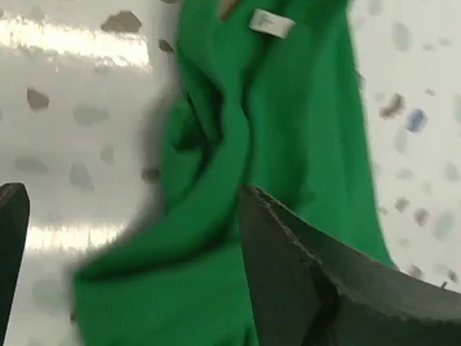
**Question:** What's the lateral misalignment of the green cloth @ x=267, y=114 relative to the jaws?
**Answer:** Right: 6.4 centimetres.

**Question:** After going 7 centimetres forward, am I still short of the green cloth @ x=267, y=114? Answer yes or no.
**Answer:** Yes.

